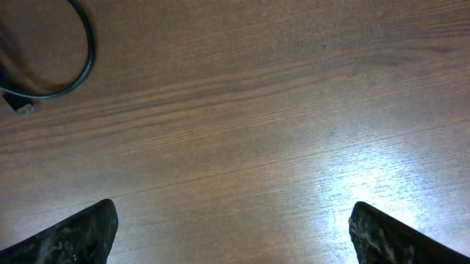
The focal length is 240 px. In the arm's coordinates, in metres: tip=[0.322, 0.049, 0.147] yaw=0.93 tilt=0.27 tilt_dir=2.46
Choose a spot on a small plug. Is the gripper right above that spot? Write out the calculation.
Small plug: at (22, 103)
Going straight down, the gripper lands at: (231, 139)
Error right in the picture ≈ -0.217 m
Error up in the picture ≈ 0.038 m
Picture right, in the arm's axes = (cos(yaw), sin(yaw)) = (cos(0.93), sin(0.93)) = (0.598, 0.802)
Picture up, in the arm's axes = (-sin(yaw), cos(yaw)) = (-0.802, 0.598)
Move = error right × picture right + error up × picture up = -0.217 × (0.598, 0.802) + 0.038 × (-0.802, 0.598) = (-0.160, -0.151) m
Target = tip + move = (0.322, 0.049) + (-0.160, -0.151) = (0.162, -0.102) m
Distance to move = √((-0.160)² + (-0.151)²) = 0.220 m
Lined up (within 0.02 m)? 0.220 ≥ 0.02, so no
